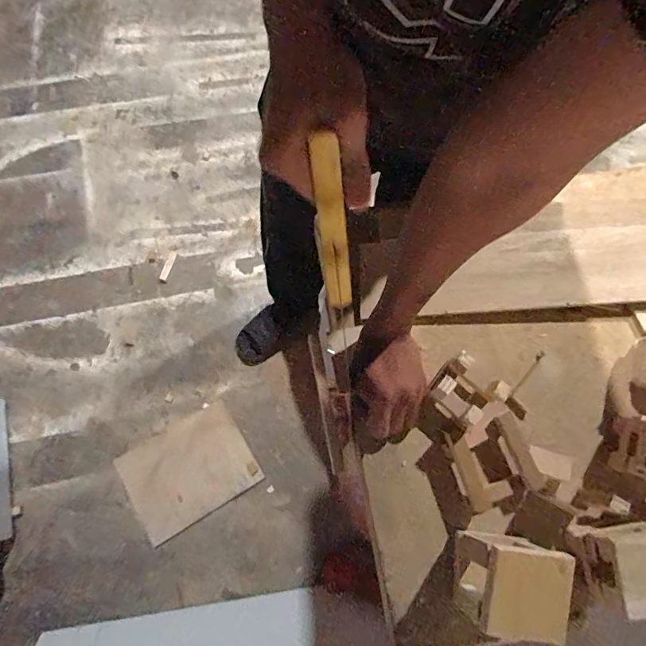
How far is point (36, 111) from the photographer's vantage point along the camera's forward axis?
147.3 centimetres

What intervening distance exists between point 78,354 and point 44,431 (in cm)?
22.4

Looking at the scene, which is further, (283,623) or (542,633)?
(283,623)

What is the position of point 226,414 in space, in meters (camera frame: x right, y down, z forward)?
(-0.275, 0.261, 1.265)

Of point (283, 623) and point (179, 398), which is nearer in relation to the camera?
point (283, 623)

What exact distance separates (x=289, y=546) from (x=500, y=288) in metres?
0.911

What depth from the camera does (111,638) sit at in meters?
1.067

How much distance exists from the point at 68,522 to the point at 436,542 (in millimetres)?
1079

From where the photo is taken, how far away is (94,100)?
148.8cm

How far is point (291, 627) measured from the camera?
103.1cm

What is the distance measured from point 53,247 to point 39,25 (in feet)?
2.767

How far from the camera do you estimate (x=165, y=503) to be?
1.175m

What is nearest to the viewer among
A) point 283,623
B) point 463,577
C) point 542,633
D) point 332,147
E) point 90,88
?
point 332,147

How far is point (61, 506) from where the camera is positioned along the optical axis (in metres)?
1.179

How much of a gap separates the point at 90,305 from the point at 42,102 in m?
0.737

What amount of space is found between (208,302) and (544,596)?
3.734ft

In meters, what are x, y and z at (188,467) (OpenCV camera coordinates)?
(-0.366, 0.394, 1.215)

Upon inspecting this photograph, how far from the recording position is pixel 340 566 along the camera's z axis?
1109 millimetres

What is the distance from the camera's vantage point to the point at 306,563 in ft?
3.731

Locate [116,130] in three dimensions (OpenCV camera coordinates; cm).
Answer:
(-67.9, -63.4, 146.3)

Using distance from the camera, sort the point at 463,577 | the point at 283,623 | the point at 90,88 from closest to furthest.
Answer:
the point at 463,577, the point at 283,623, the point at 90,88

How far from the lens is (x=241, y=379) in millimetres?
1292

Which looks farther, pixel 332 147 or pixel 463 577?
pixel 463 577
